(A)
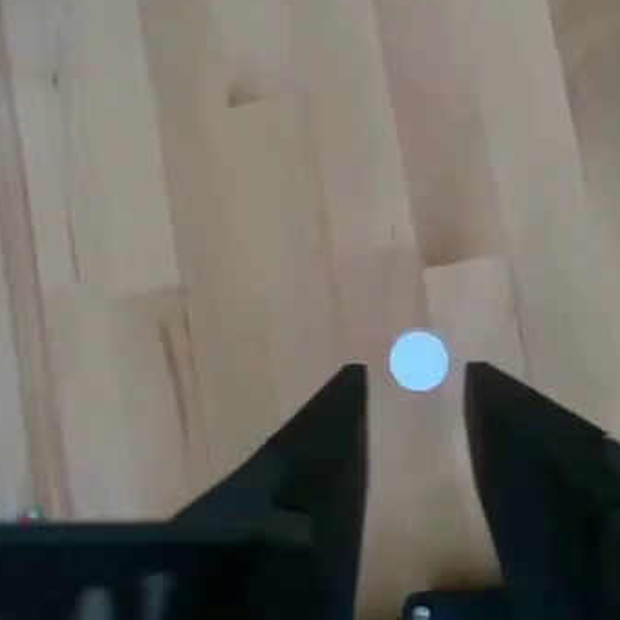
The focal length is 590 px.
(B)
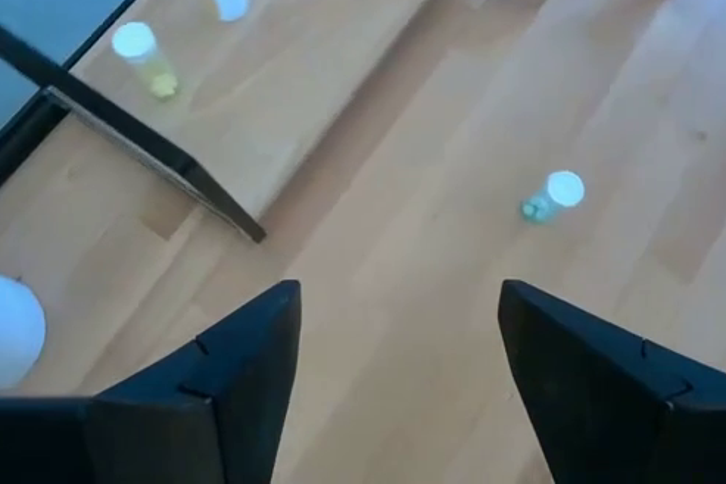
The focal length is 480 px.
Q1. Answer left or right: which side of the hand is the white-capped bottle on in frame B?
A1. left

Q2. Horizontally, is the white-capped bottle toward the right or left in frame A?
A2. right

